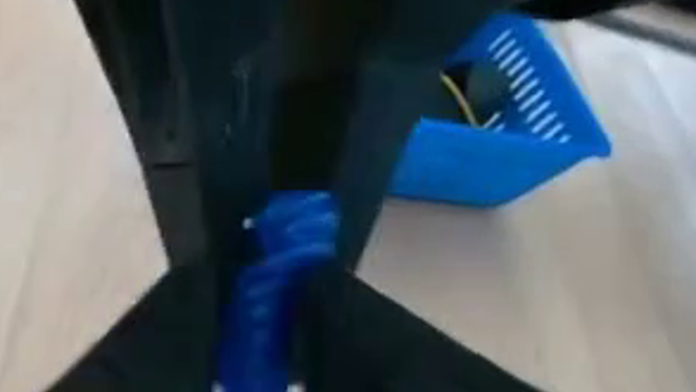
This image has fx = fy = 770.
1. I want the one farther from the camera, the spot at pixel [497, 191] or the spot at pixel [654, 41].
spot at pixel [654, 41]
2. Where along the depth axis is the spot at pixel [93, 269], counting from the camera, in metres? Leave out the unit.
0.263
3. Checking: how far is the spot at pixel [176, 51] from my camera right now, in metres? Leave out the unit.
0.106
